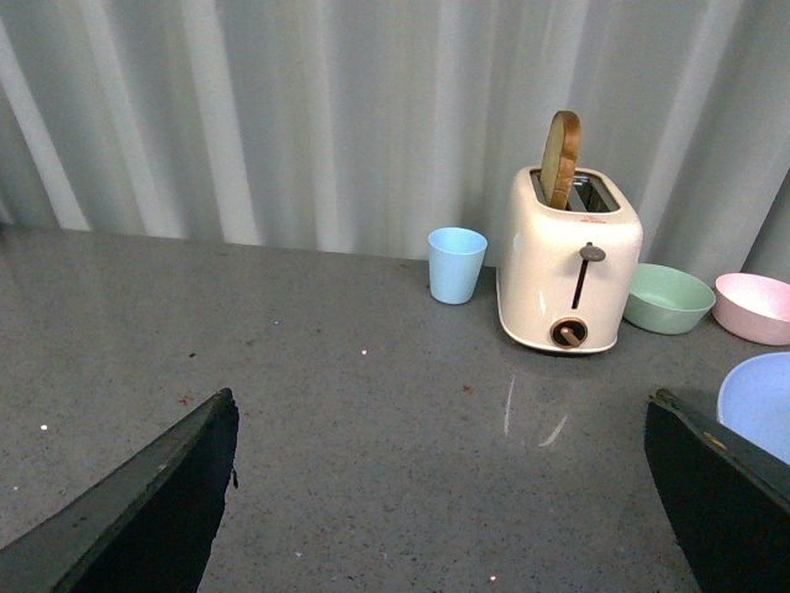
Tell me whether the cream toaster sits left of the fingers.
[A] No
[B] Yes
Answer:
A
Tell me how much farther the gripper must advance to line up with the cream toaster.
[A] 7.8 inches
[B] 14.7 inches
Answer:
B
